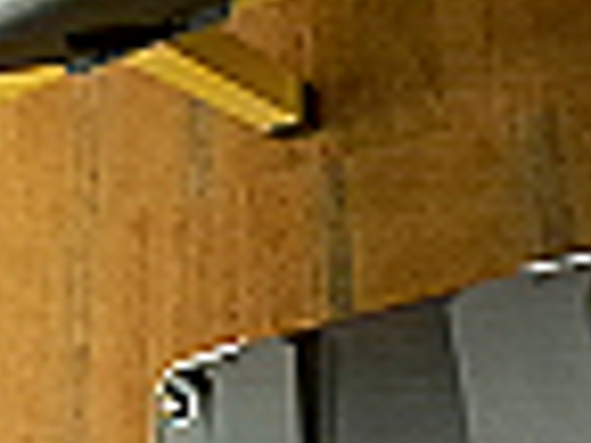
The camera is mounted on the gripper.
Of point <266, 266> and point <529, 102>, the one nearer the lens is point <529, 102>.
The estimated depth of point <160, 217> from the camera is 143 cm.
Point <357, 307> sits 111 cm from the camera.
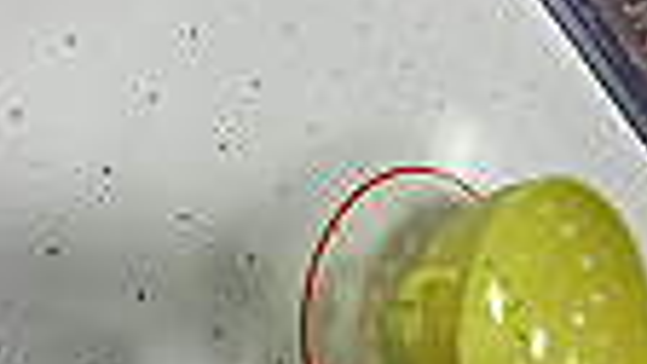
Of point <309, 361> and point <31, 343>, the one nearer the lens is point <31, 343>.
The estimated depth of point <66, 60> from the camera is 14 cm.
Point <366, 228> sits 20 cm from the camera.
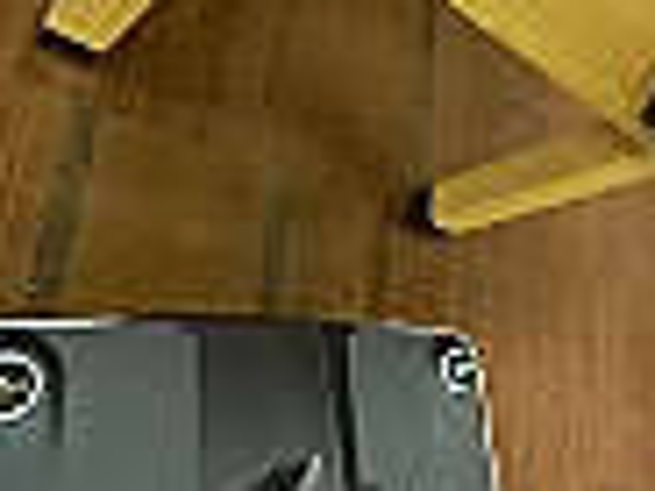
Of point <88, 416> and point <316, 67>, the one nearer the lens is point <88, 416>.
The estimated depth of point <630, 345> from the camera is 164 cm.
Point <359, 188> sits 121 cm from the camera.
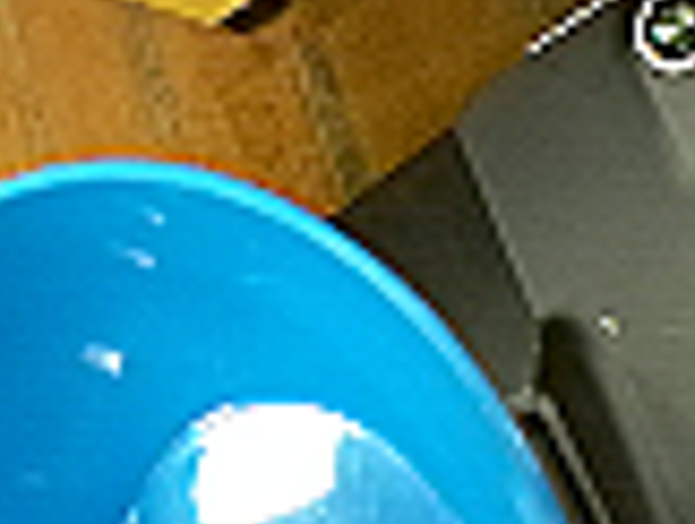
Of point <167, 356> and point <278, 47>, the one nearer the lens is point <167, 356>.
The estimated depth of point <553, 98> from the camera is 53 cm.
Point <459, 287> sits 60 cm from the camera.
